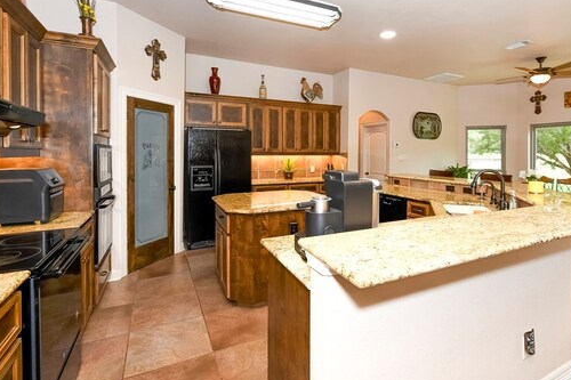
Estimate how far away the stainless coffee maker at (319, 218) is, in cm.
131.4
